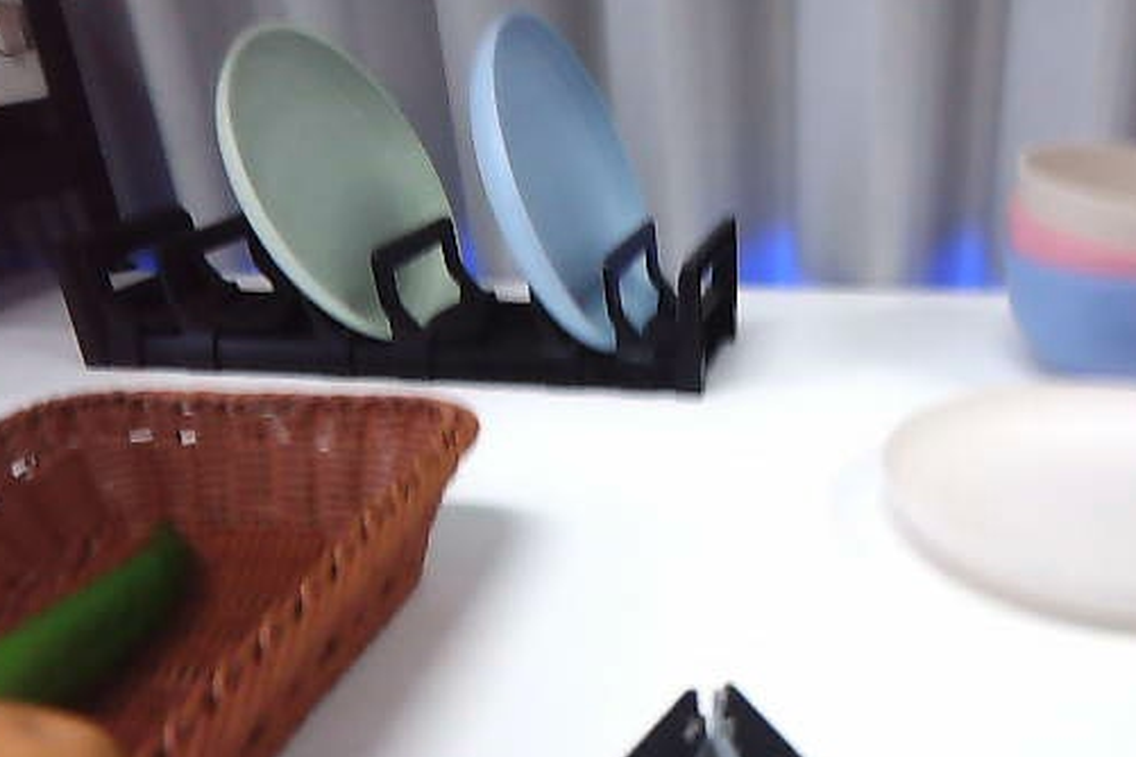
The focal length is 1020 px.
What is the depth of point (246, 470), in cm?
42.4
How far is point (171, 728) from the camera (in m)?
0.237
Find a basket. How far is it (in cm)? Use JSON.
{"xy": [302, 497], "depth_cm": 42.4}
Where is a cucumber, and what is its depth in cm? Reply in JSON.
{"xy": [71, 644], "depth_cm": 31.2}
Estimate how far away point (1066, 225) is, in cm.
52.1
